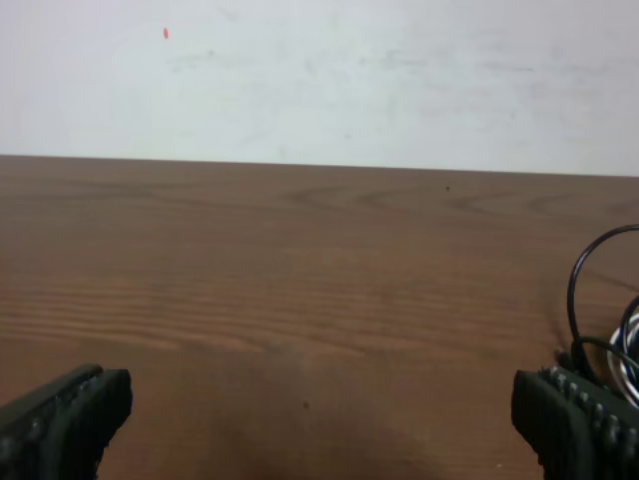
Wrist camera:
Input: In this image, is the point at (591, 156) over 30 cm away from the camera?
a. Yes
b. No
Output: a. Yes
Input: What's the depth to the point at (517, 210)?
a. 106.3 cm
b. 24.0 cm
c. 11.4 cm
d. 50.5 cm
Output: d. 50.5 cm
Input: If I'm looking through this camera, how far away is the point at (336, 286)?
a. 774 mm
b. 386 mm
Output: b. 386 mm
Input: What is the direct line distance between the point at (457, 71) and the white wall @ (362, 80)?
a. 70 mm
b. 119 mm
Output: b. 119 mm
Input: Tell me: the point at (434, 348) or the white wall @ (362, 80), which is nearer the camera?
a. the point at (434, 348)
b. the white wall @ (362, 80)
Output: a. the point at (434, 348)
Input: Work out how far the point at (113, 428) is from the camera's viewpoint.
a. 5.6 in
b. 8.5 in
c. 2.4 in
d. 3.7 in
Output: d. 3.7 in
